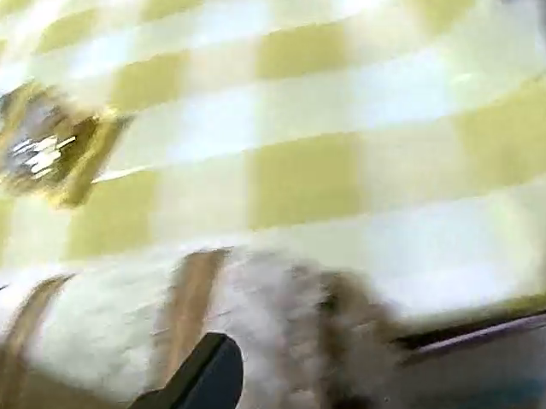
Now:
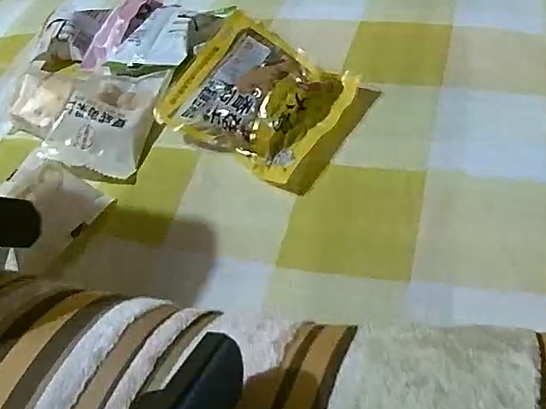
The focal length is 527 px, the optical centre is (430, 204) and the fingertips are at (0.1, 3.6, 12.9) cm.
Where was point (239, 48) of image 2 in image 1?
[32, 110]
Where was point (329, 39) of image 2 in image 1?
[98, 87]
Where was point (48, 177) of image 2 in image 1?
out of view
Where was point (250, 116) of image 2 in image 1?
[39, 160]
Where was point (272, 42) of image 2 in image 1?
[55, 99]
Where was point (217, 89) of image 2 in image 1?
[18, 147]
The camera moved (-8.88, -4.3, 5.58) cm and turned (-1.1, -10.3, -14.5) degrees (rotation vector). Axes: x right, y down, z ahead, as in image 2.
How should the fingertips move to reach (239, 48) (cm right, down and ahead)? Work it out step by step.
Match in image 1: (32, 110)
Lens distortion: too large to triangulate
Depth ~ 25.0 cm
Right of the camera ~ -9.8 cm
Down from the camera ~ -8.0 cm
From the fingertips = (right, down, depth) - fingertips = (-9.8, -8.0, 25.0) - (0.1, 3.6, 12.9) = (-9.9, -11.6, 12.1) cm
Between the fingers? no
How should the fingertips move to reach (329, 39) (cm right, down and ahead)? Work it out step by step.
Match in image 1: (98, 87)
Lens distortion: too large to triangulate
Depth ~ 28.7 cm
Right of the camera ~ -5.8 cm
Down from the camera ~ -9.4 cm
From the fingertips = (right, down, depth) - fingertips = (-5.8, -9.4, 28.7) - (0.1, 3.6, 12.9) = (-5.9, -13.0, 15.8) cm
Between the fingers? no
